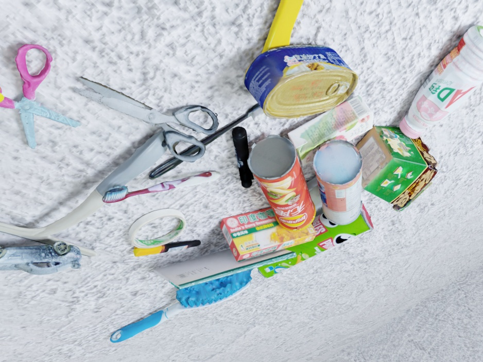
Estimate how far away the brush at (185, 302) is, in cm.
95.4
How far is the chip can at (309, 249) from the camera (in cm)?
91.6
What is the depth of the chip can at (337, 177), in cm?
74.7
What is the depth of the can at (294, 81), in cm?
55.9
